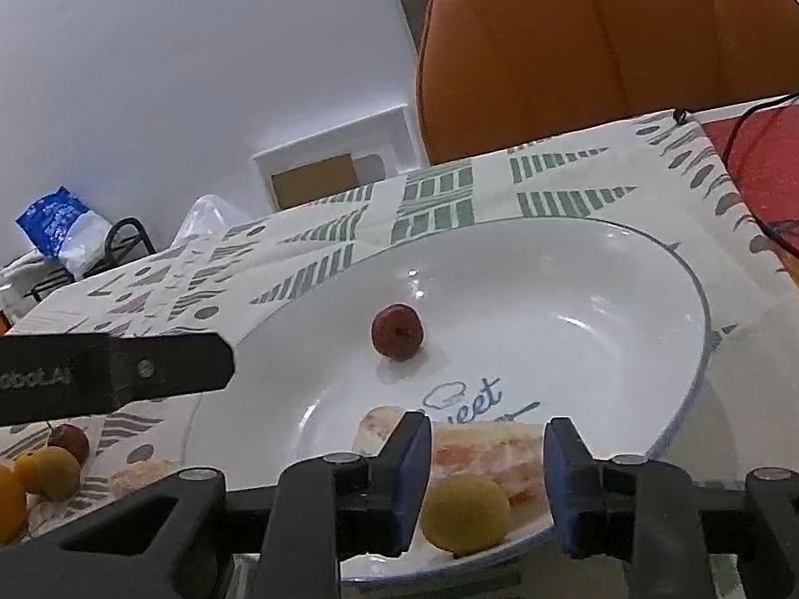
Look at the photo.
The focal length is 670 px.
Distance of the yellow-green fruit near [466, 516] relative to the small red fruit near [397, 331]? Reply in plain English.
Measured in 3D, the distance from the small red fruit near [397, 331] to the yellow-green fruit near [466, 516] is 129 millimeters.
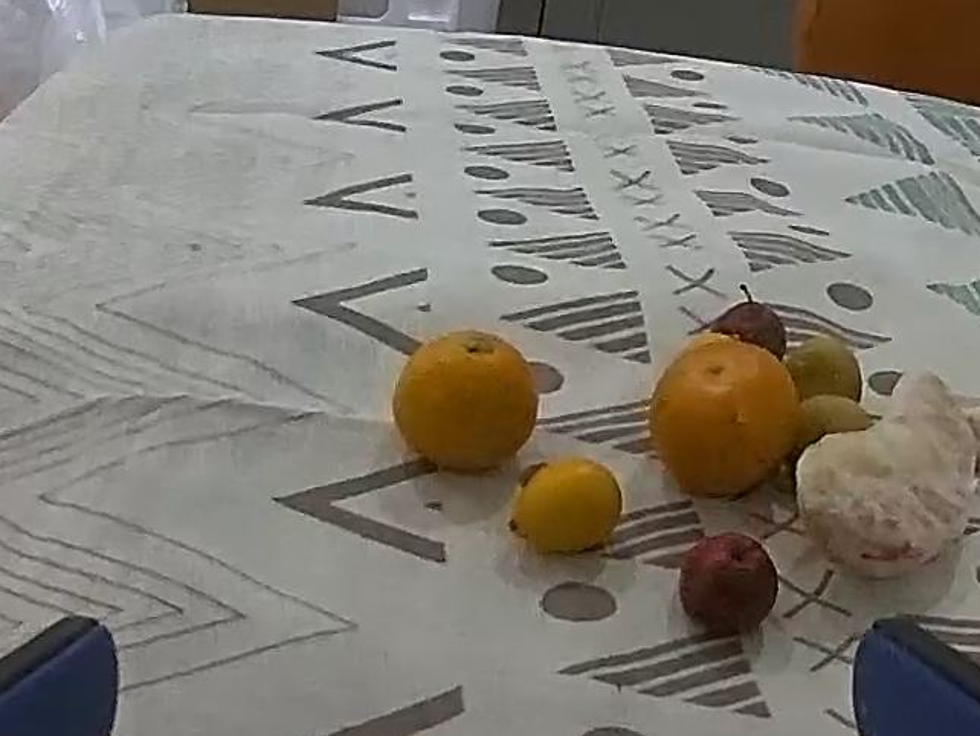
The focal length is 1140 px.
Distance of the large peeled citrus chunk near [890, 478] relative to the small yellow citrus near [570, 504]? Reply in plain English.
Measured in 3D, the distance from the small yellow citrus near [570, 504] to the large peeled citrus chunk near [890, 478] is 90 millimeters.
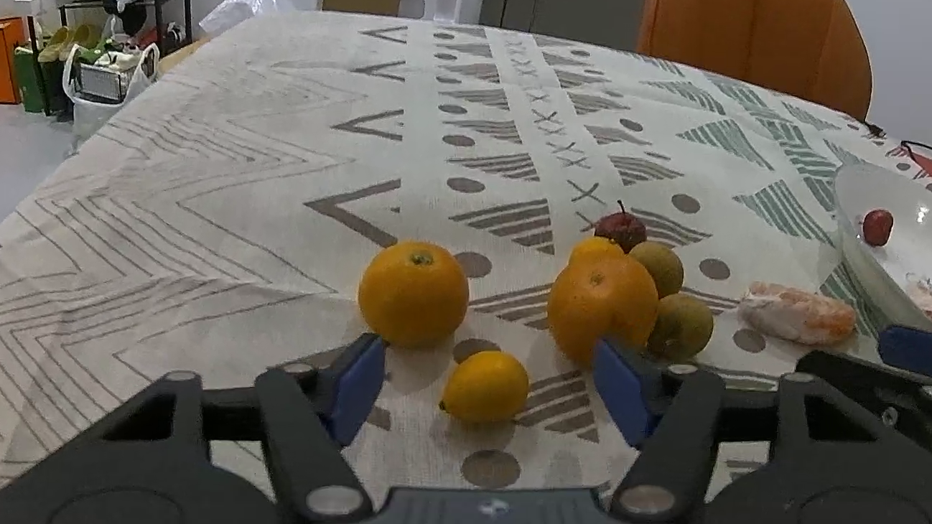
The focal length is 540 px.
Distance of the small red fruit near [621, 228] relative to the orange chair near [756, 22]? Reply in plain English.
Measured in 3D, the distance from the orange chair near [756, 22] to the small red fruit near [621, 228] is 721 millimeters.
